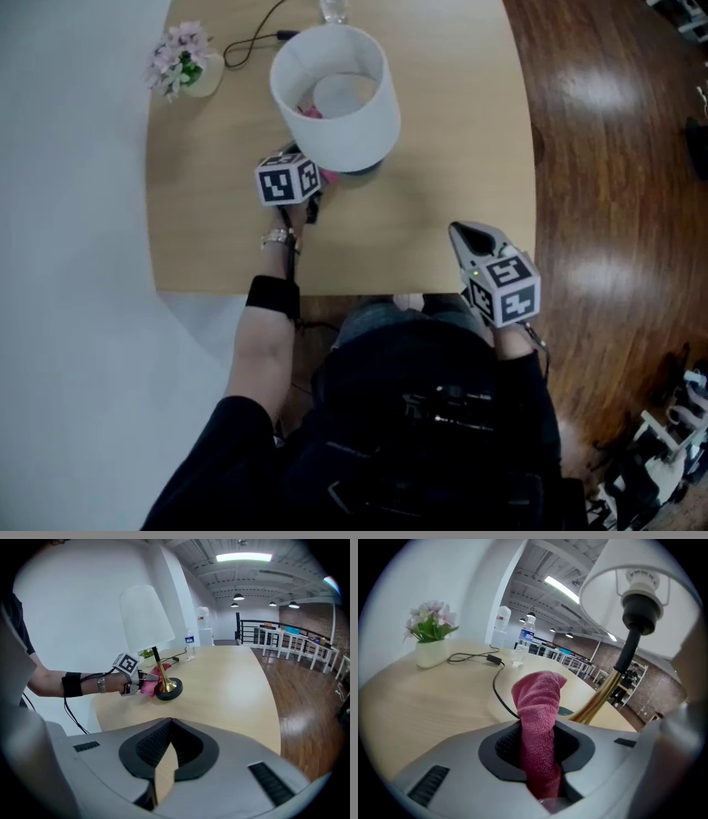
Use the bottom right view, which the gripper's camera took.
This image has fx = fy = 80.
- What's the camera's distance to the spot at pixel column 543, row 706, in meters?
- 0.090 m
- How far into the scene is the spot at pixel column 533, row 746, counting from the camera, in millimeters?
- 73 mm
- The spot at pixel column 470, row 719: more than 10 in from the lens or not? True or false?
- false
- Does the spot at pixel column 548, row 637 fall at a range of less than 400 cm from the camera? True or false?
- false
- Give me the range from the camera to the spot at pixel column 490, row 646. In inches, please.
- 21.9 in
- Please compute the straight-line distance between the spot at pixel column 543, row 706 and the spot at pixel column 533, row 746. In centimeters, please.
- 4.6 cm
